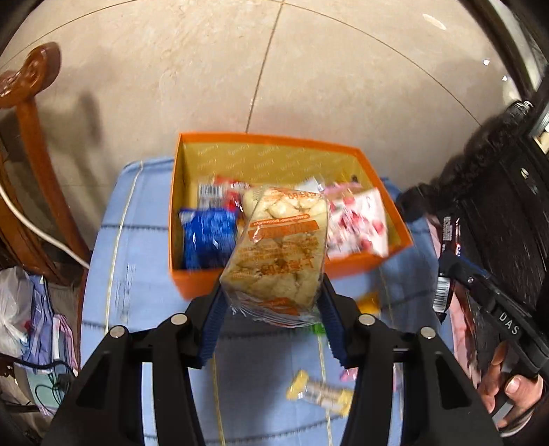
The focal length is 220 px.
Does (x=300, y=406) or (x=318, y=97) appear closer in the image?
(x=300, y=406)

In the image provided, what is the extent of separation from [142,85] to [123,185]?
0.190 meters

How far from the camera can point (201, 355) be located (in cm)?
6.5

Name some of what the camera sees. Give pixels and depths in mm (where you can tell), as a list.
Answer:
- wooden chair (33, 134)
- blue striped cloth (134, 240): 288 mm
- clear cracker pack (278, 254)
- orange box (261, 141): 333 mm
- yellow bar (319, 391): 230 mm

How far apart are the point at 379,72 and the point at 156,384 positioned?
41.6 cm

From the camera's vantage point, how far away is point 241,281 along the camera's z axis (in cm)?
9.6

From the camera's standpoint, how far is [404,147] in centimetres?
39.5

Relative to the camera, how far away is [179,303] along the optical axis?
10.37 inches

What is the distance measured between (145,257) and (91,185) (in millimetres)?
315

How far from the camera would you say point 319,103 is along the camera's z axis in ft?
1.026

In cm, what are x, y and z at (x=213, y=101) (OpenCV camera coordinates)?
(-9.5, -19.2, 29.3)

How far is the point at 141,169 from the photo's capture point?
35.6 cm

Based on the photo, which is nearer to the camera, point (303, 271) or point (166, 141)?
point (303, 271)

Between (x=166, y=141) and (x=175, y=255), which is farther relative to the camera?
(x=166, y=141)

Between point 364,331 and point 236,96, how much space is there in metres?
0.338

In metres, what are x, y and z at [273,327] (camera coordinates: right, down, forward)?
(-0.001, 0.149, 0.283)

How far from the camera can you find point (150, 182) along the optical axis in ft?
1.143

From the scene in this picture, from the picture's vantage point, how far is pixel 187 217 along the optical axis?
0.817 ft
